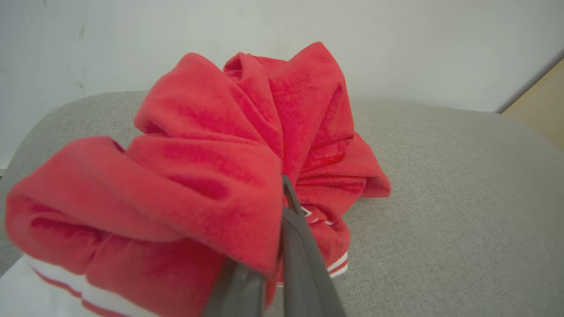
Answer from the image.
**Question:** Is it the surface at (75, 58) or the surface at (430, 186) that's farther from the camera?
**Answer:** My answer is the surface at (75, 58).

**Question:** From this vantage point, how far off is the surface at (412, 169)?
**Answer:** I'd say 23.3 cm.

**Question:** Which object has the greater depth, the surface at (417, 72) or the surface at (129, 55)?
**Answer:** My answer is the surface at (417, 72).

